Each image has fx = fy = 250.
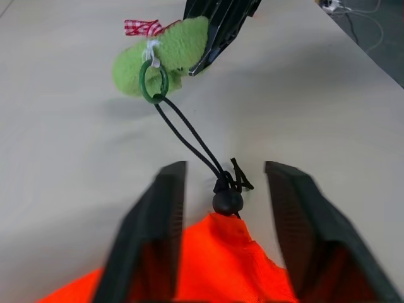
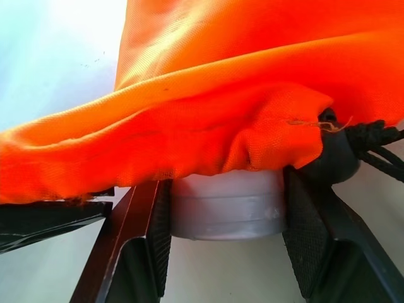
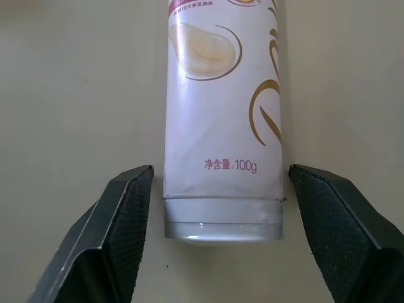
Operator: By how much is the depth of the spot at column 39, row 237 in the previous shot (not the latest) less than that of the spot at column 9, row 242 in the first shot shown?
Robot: 2.4 inches
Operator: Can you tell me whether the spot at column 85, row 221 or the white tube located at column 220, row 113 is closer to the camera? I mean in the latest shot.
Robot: the spot at column 85, row 221
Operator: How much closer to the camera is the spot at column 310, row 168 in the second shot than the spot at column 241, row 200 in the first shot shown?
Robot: 2.7 inches
